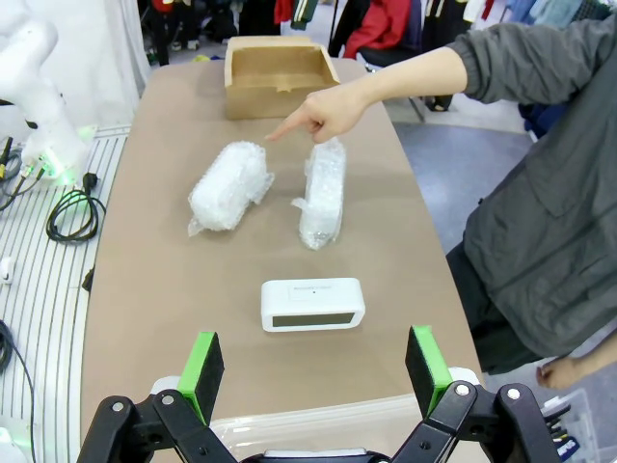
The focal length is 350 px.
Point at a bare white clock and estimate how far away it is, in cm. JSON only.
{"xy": [313, 304], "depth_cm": 43.8}
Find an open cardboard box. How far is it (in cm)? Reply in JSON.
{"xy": [277, 63], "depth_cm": 82.0}
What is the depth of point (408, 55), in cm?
204.2
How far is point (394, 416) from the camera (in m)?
0.370
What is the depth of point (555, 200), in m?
0.495
